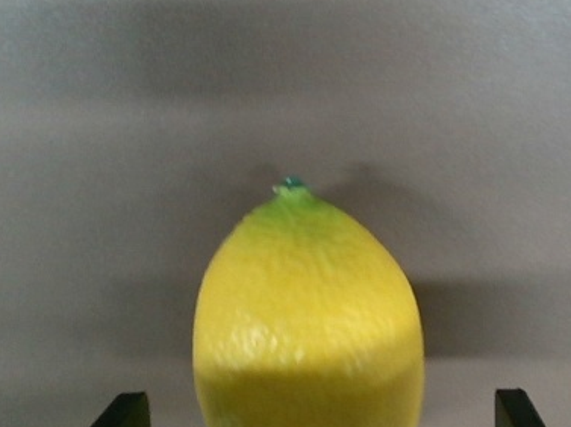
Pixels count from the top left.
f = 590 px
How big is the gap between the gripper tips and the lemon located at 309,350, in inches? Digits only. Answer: 1.1
